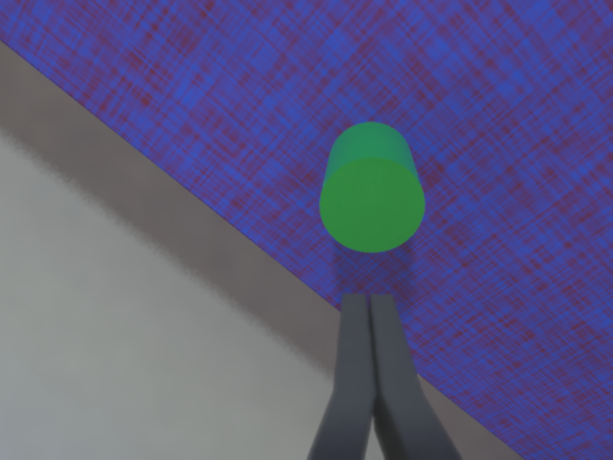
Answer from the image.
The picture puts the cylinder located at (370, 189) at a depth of 5.6 in.
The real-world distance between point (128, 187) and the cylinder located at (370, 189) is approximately 12.6 in.
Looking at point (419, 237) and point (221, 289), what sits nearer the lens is point (419, 237).
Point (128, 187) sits 15.9 in from the camera.
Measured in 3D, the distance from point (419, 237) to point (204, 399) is 8.1 in.
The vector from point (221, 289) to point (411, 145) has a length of 10.5 in.
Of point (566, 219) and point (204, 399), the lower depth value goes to point (566, 219).
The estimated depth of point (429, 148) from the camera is 7.1 in.
